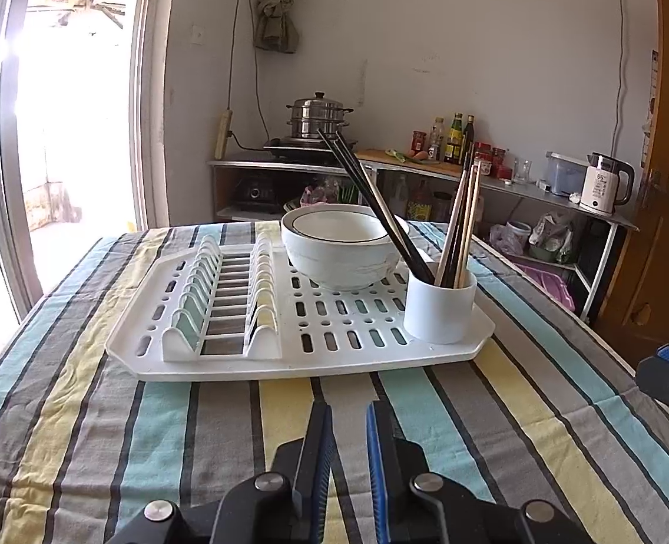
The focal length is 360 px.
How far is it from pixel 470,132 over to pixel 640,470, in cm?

163.6cm

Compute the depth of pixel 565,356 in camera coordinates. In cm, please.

34.5cm

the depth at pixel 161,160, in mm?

1295mm

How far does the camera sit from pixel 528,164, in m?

1.430m

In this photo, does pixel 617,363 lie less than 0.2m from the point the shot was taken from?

No

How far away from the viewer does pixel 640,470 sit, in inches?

7.6in

